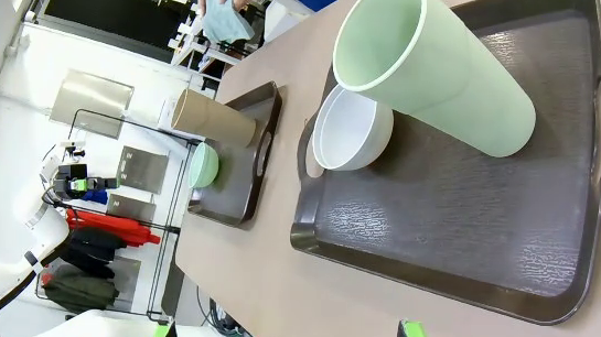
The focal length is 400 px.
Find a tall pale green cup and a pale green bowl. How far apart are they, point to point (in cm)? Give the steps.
Tall pale green cup: pixel (400, 24), depth ≈ 26.1 cm
Pale green bowl: pixel (204, 162), depth ≈ 89.5 cm
Offset in the image plane ≈ 26.4 cm
Depth offset = 89.5 - 26.1 = 63.4 cm
Straight-line distance = √(offset in the image plane² + depth offset²) = √(26.4² + 63.4²) = 68.7 cm
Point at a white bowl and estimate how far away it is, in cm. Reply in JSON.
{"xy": [354, 126], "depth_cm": 47.7}
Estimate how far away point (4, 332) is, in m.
3.74
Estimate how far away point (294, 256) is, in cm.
57.1
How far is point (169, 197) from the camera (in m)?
4.41
